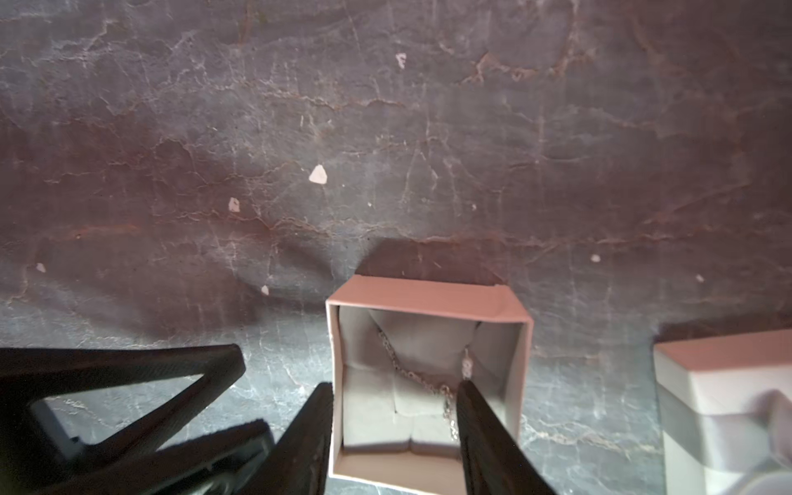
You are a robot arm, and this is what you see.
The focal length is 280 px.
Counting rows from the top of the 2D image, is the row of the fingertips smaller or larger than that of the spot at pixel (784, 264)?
larger
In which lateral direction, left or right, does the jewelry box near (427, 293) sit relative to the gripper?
right
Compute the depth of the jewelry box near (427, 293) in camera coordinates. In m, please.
~0.116 m
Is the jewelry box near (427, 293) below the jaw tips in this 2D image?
no
